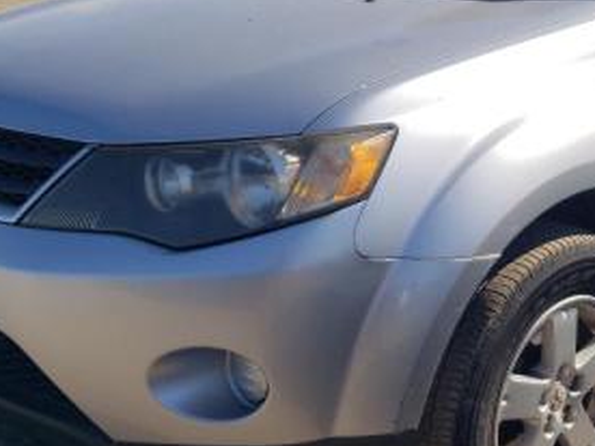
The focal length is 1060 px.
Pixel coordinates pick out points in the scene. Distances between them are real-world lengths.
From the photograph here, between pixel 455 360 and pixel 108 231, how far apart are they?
74 centimetres

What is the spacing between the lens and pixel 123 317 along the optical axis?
207cm

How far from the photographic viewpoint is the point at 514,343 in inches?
89.2

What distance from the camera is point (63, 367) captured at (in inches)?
85.4

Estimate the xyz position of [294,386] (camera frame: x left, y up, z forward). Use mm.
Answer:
(4, -314, 2050)

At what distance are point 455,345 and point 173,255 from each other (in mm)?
607

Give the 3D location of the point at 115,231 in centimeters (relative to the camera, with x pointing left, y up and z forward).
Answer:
(35, -2, 211)

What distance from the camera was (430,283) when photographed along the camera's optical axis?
6.79 ft

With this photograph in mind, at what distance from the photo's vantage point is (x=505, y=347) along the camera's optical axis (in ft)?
7.36

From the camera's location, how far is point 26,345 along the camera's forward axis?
7.20ft

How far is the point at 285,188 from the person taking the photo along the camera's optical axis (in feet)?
6.75

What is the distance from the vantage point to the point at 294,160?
207 centimetres

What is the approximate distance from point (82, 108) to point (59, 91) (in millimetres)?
126

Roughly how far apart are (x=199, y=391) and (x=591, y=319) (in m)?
0.97

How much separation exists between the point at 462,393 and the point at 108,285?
2.44ft

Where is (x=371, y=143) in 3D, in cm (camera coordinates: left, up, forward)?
(-15, 16, 207)

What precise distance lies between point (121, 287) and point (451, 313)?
25.2 inches

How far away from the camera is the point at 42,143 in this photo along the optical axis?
2301mm
